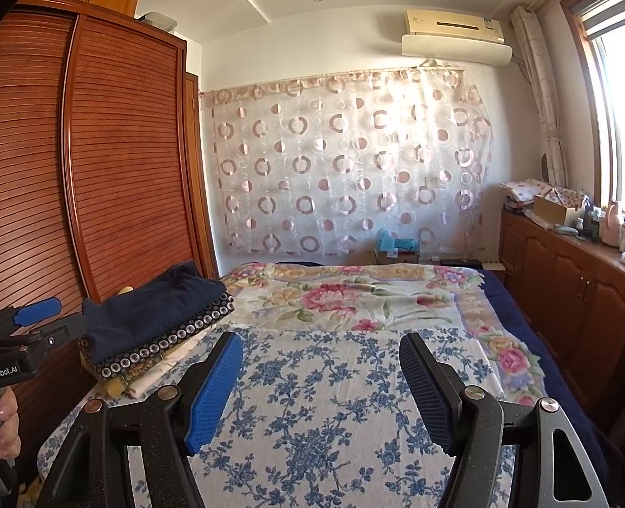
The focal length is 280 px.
Prompt: What distance separates the spot at column 245, row 195 from the camera? Measure in m. Use a full sentence.
Response: From where the picture was taken, the spot at column 245, row 195 is about 2.23m away.

Prompt: Which would the camera see as farther away: the spot at column 220, row 182 or the spot at column 264, row 324? Use a full sentence.
Response: Out of the spot at column 220, row 182 and the spot at column 264, row 324, the one further from the camera is the spot at column 220, row 182.

Prompt: dist the spot at column 263, row 295 to the spot at column 263, row 26? Measure in m. Use a full sentence.
Response: distance from the spot at column 263, row 295 to the spot at column 263, row 26 is roughly 2.22m

Prompt: Let me know the depth of the spot at column 263, row 26. Measure in m. Use a full sentence.
Response: The distance between the camera and the spot at column 263, row 26 comes out to 1.81m.

Prompt: Give me the depth of the spot at column 234, row 234. Measure in m. Use a full sentence.
Response: The estimated depth of the spot at column 234, row 234 from the camera is 2.35m.

Prompt: Work out how far the spot at column 263, row 295 is from the camera's viewpoint. Measure in m. Use a full sentence.
Response: From where the picture was taken, the spot at column 263, row 295 is about 1.28m away.

Prompt: depth from camera for the spot at column 273, row 160
Measure in m. Use a full sentence.
Response: The range from the camera to the spot at column 273, row 160 is 2.11m.

Prompt: The spot at column 264, row 324 to the spot at column 273, row 160, how far? Measure in m. Use a full sentence.
Response: The estimated distance from the spot at column 273, row 160 to the spot at column 264, row 324 is 1.47m.

